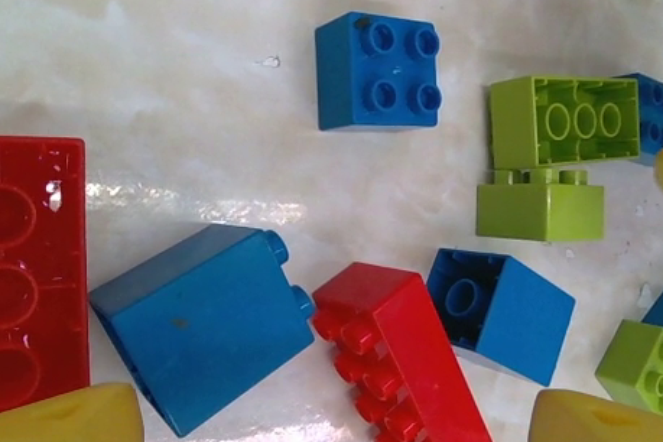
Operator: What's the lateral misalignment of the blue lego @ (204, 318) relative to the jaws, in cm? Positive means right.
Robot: -2.9
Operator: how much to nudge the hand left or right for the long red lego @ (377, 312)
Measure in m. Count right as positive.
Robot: 0.011
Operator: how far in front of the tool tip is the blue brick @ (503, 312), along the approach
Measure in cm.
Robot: 7.4
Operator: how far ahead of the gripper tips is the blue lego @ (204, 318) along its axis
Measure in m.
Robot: 0.032
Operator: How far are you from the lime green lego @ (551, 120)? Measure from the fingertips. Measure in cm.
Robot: 15.5
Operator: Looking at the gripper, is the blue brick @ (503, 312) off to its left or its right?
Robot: right
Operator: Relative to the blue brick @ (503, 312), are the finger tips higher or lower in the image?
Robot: lower
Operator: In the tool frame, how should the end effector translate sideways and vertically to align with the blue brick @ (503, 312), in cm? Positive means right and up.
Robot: [5.2, -3.4]
